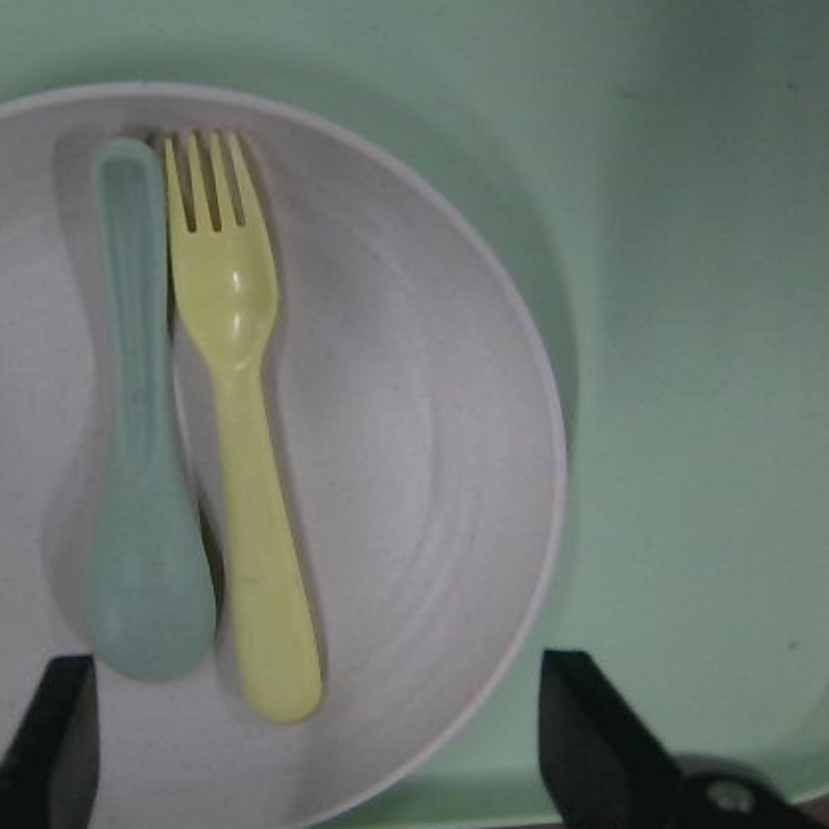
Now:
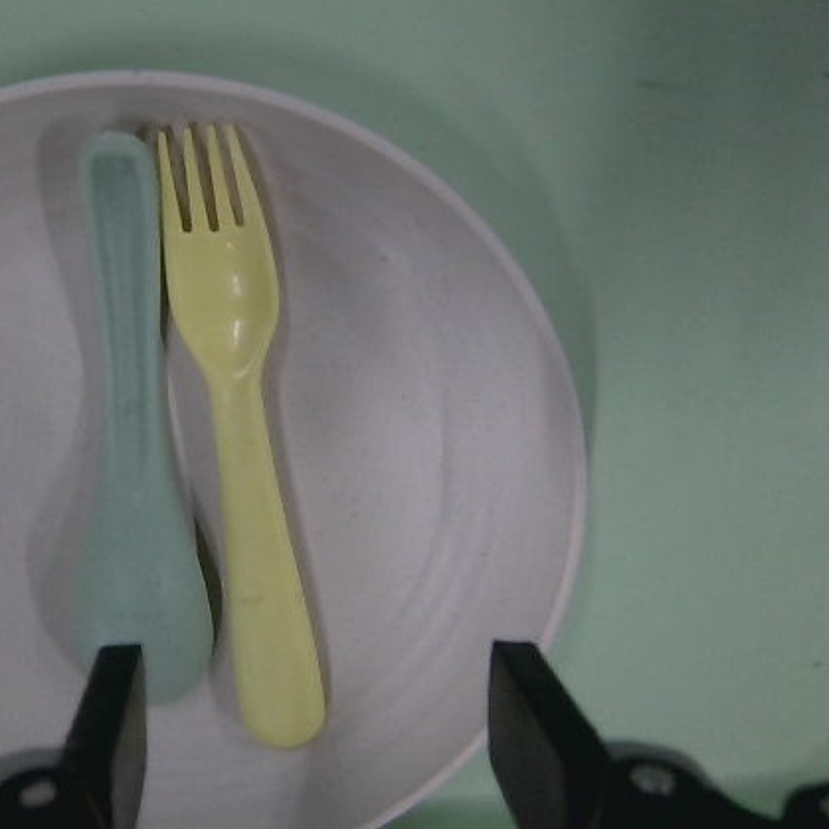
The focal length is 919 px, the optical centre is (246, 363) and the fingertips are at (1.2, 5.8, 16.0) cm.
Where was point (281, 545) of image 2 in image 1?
[279, 527]
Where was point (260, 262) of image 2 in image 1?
[259, 260]
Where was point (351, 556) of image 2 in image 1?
[346, 539]
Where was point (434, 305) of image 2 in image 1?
[423, 301]
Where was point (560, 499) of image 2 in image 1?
[543, 484]
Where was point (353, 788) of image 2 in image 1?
[349, 761]
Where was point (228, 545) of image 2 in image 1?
[230, 527]
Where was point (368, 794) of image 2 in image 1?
[364, 766]
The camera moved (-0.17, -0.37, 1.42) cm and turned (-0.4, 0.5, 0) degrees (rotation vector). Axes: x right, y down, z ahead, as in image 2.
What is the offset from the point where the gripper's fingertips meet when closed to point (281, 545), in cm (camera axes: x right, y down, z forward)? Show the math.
Same point in image 1: (279, 527)
Lens distortion: small
Without the rotation = (279, 527) rotated by (0.4, -0.5, 0) degrees = (271, 520)
Disparity in y = 520 - 545 = -25 px
Pixels from centre = 520 - 363 = 157 px
Depth = (focal length * move down - pixels from centre * move ahead) / disparity = (919 * (-0.37) - 157 * 1.42) / (-25) = (-340.03 - 222.94) / (-25) = -562.97 / (-25) = 22.5 cm
Right of the camera = (x - centre x) * depth / focal length = (281 - 246) * 22.5 / 919 = 0.9 cm
Down from the camera = (y - centre y) * depth / focal length = (545 - 363) * 22.5 / 919 = 4.5 cm
Offset = (right, down, depth) - fingertips = (0.9, 4.5, 22.5) - (1.2, 5.8, 16.0) = (-0.3, -1.3, 6.5) cm
If I closed now, would that point be between the fingertips? no
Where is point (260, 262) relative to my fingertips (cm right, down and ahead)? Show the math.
Same point in image 1: (259, 260)
Lens distortion: small
Without the rotation = (259, 260) rotated by (0.4, -0.5, 0) degrees = (251, 254)
Disparity in x = 251 - 260 = -9 px, too small to triangulate
Estimated depth ≈ 20.8 cm
Right of the camera = (x - centre x) * depth / focal length = (260 - 246) * 20.8 / 919 = 0.3 cm
Down from the camera = (y - centre y) * depth / focal length = (262 - 363) * 20.8 / 919 = -2.3 cm
Offset = (right, down, depth) - fingertips = (0.3, -2.3, 20.8) - (1.2, 5.8, 16.0) = (-0.9, -8.1, 4.8) cm
If I closed now, would that point be between the fingertips? no
